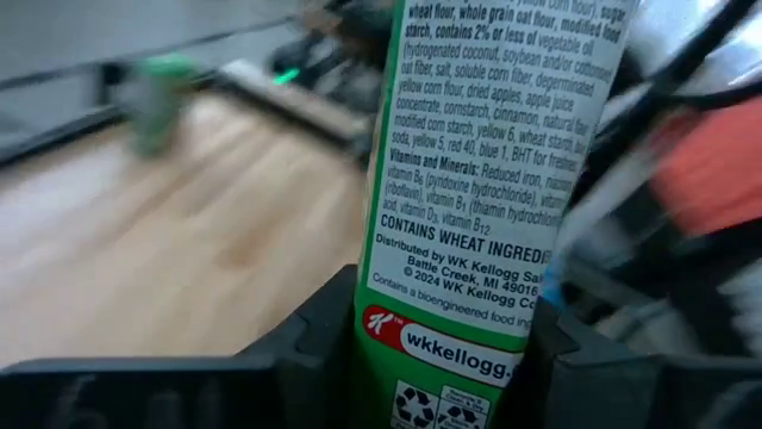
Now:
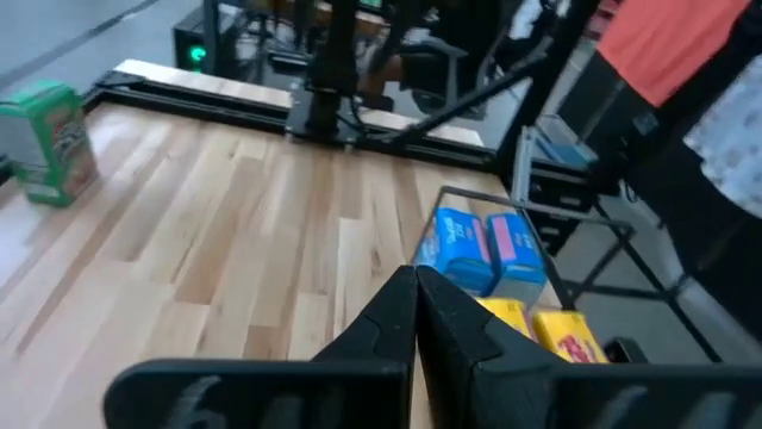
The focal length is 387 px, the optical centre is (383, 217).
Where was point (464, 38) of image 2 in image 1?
hidden
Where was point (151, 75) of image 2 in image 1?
[253, 78]
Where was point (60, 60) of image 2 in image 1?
[175, 55]
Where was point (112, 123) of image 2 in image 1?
[211, 104]
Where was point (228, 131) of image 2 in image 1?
[301, 136]
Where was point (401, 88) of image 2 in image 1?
hidden
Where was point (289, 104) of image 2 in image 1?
[360, 130]
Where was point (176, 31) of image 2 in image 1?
[277, 54]
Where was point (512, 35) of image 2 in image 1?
hidden
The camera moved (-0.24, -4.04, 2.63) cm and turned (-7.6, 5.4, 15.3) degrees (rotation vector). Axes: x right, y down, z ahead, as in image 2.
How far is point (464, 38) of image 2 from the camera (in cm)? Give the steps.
In image 1: hidden, so can't triangulate
Estimated depth ≈ 177.0 cm
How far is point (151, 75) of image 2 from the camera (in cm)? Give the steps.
In image 1: (253, 78)
Lens distortion: small
Corrected for the turn = (253, 78) rotated by (7.6, -5.4, -15.3) degrees = (160, 59)
Shift in y = 59 - 75 = -16 px
Pixels from centre = 59 - 217 = -158 px
Depth = (focal length * move down - pixels from centre * move ahead) / shift = (387 * (-4.04) - (-158) * 2.63) / (-16) = (-1563.48 - (-415.54)) / (-16) = -1147.94 / (-16) = 71.7 cm
